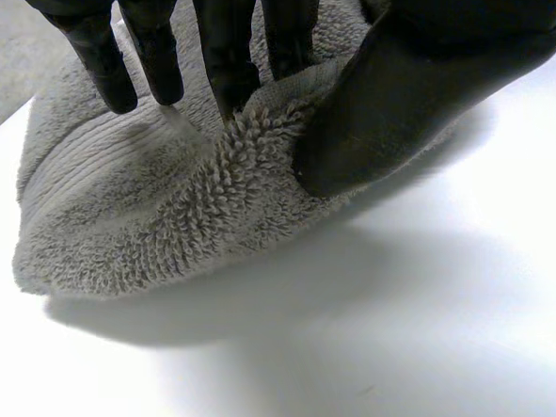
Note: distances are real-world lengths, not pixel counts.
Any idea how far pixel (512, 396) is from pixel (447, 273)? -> 4.7 cm
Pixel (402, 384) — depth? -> 13.4 cm
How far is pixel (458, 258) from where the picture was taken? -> 15.4 cm
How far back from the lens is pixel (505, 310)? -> 13.8 cm
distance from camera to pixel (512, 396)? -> 12.1 cm
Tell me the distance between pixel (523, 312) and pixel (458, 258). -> 3.0 cm
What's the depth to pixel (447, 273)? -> 15.2 cm
